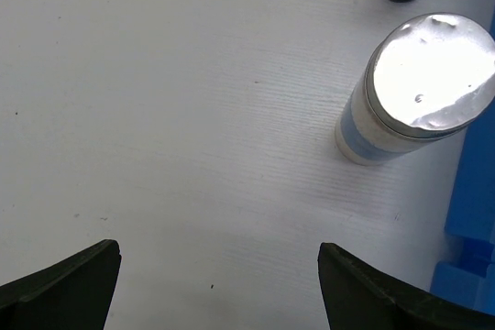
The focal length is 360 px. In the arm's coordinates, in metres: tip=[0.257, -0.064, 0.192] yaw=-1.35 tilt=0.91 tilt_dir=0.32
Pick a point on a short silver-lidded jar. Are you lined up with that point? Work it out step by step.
Short silver-lidded jar: at (431, 78)
Going straight down, the gripper lands at: (249, 231)
Gap right in the picture ≈ 0.097 m
Gap up in the picture ≈ 0.079 m
Picture right, in the arm's axes = (cos(yaw), sin(yaw)) = (cos(-1.35), sin(-1.35)) = (0.219, -0.976)
Picture up, in the arm's axes = (-sin(yaw), cos(yaw)) = (0.976, 0.219)
Move = gap right × picture right + gap up × picture up = 0.097 × (0.219, -0.976) + 0.079 × (0.976, 0.219) = (0.098, -0.077) m
Target = tip + move = (0.257, -0.064) + (0.098, -0.077) = (0.355, -0.141) m
Distance to move = √(0.098² + (-0.077)²) = 0.125 m
Lined up (within 0.02 m)? 0.125 ≥ 0.02, so no
